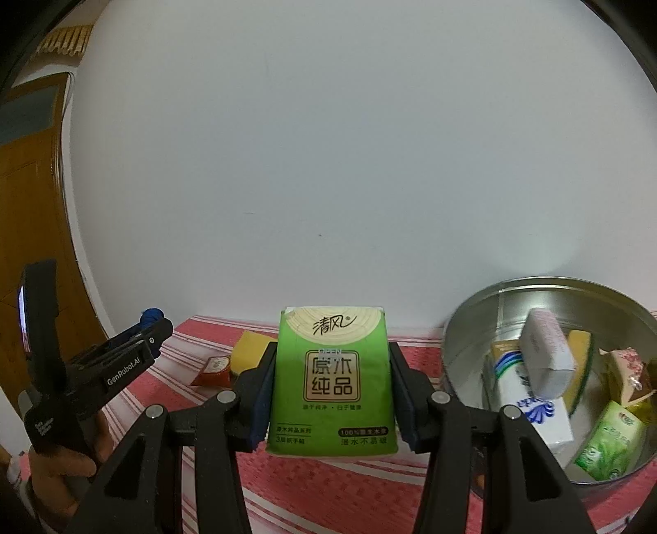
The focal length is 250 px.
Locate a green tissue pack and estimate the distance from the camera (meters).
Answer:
(332, 377), 0.097 meters

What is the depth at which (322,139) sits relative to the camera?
286mm

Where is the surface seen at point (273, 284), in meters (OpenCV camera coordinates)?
(-0.089, 0.005, 0.407)

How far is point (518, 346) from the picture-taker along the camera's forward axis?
17.6 centimetres

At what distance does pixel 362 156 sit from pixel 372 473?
13.23 inches

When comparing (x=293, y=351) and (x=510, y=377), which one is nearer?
(x=293, y=351)

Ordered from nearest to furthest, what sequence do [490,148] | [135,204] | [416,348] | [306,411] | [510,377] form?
1. [306,411]
2. [510,377]
3. [490,148]
4. [416,348]
5. [135,204]

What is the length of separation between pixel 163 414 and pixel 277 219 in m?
0.323

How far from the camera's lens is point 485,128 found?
211 mm

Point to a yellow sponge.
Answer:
[248, 346]

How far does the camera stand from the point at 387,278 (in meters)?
0.337

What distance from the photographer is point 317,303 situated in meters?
0.392

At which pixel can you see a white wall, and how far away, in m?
(328, 164), 0.300 m

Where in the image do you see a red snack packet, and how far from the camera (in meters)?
(213,367), 0.302 meters

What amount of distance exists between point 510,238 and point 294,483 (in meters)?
0.357

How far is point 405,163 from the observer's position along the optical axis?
268mm

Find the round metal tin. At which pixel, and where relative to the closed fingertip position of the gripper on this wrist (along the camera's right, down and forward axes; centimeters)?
(471, 328), offset (17.3, 2.1, 13.7)

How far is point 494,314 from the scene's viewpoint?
276 millimetres

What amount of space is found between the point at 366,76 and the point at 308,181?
0.532 feet

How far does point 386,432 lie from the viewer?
3.30 inches

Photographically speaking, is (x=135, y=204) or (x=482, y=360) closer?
(x=482, y=360)

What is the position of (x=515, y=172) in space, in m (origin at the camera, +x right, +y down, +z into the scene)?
(0.225, -0.130, 0.219)

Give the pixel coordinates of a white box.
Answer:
(545,357)
